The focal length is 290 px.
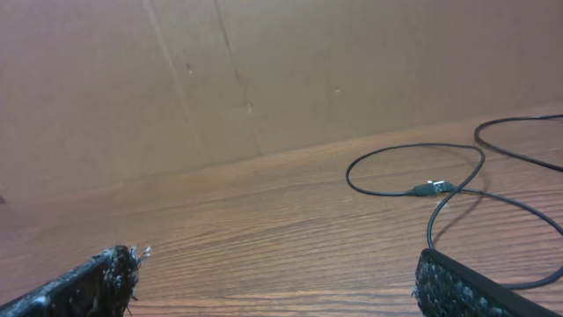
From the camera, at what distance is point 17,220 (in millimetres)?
703

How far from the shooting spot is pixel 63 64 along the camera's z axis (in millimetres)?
642

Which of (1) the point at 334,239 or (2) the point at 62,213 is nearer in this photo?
(1) the point at 334,239

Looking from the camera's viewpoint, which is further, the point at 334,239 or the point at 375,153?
the point at 375,153

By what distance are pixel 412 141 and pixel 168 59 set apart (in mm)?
523

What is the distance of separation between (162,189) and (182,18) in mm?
364

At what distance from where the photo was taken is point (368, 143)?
58.0 cm

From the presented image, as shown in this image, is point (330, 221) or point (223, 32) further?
point (223, 32)

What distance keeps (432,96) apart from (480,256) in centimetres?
36.6

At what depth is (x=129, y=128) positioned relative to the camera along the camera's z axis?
2.261 ft

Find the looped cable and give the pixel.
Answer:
[413,147]

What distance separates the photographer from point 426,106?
0.571 metres

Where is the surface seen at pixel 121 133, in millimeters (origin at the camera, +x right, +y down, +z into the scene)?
(-386, -59, 698)

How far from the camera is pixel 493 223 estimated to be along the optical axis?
31.9 centimetres

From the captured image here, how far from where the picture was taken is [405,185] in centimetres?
42.4

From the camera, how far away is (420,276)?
0.093 meters

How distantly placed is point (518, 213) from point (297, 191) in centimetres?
29.2

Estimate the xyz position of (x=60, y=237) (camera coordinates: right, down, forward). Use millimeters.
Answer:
(-435, 159, 561)
